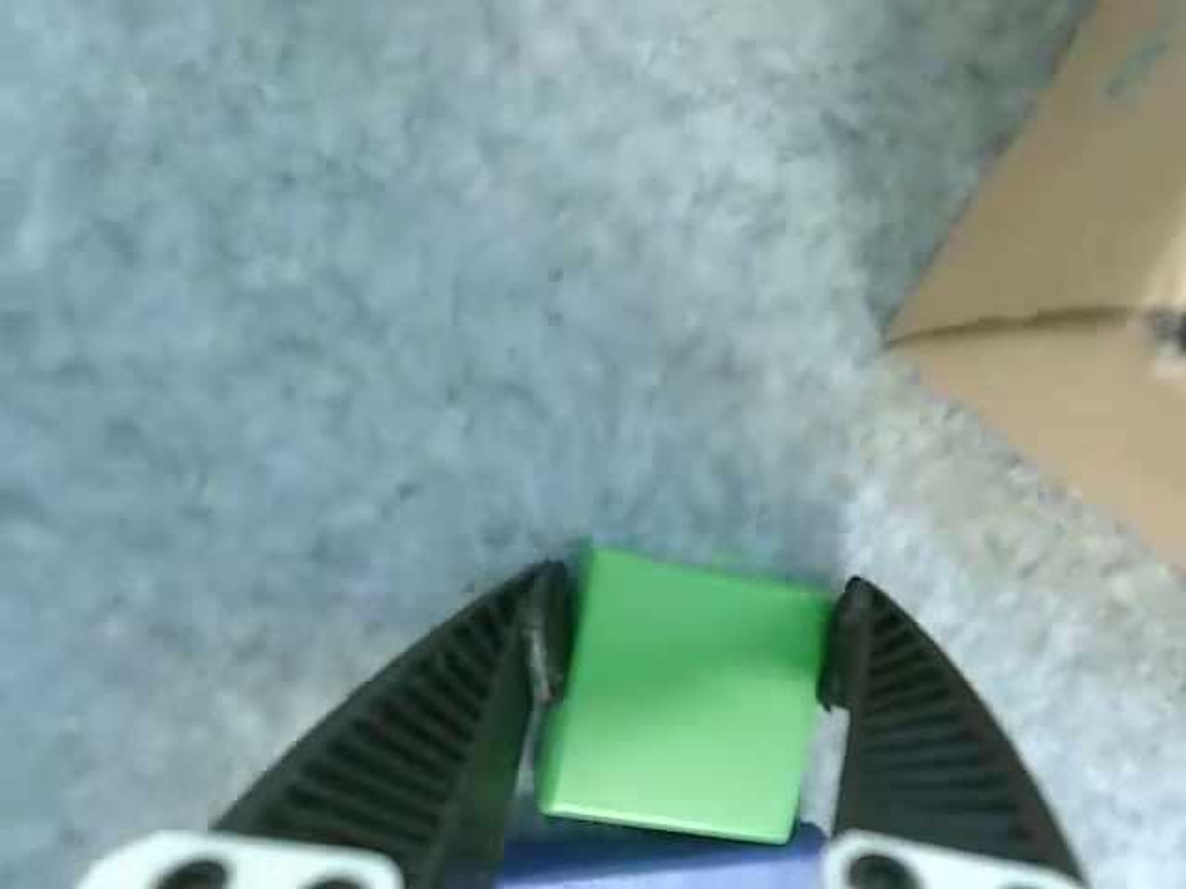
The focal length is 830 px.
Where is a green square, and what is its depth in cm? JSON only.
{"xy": [686, 695], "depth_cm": 9.8}
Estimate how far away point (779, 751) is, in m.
0.099
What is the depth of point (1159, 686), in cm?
10.4
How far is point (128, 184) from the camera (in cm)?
8.3
